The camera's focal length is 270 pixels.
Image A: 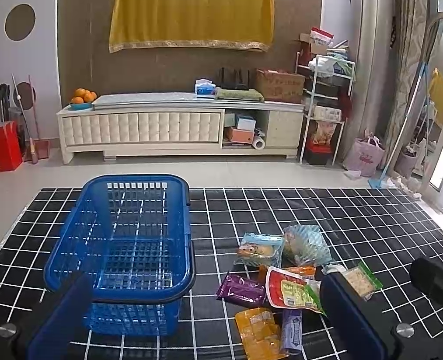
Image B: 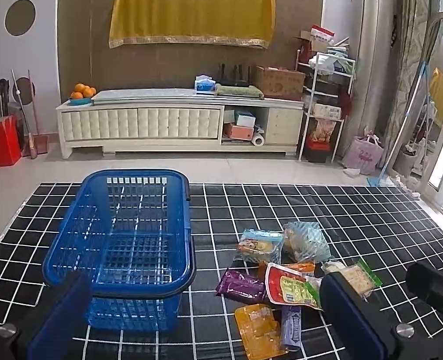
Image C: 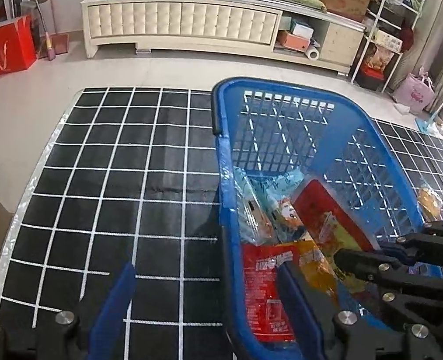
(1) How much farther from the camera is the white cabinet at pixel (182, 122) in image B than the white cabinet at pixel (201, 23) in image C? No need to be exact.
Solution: 409 millimetres
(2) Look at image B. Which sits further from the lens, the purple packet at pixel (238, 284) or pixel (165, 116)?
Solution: Pixel (165, 116)
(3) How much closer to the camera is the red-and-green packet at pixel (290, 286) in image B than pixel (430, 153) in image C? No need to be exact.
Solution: 99 millimetres
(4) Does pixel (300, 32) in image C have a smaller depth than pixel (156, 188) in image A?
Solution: No
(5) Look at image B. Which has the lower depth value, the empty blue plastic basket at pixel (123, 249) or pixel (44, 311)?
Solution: Pixel (44, 311)
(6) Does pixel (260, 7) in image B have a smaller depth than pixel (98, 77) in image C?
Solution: No
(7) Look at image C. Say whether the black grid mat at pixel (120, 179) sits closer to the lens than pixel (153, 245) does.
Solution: No
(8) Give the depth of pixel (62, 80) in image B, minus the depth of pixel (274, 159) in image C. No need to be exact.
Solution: 1416 millimetres
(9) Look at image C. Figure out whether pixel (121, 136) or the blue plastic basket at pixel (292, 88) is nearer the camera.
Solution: The blue plastic basket at pixel (292, 88)
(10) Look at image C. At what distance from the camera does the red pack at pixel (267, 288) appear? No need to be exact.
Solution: 224 millimetres
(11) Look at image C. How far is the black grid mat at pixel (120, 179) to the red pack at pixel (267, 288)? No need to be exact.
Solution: 220 millimetres
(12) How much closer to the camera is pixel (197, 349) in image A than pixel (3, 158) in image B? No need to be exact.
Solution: 1205 millimetres
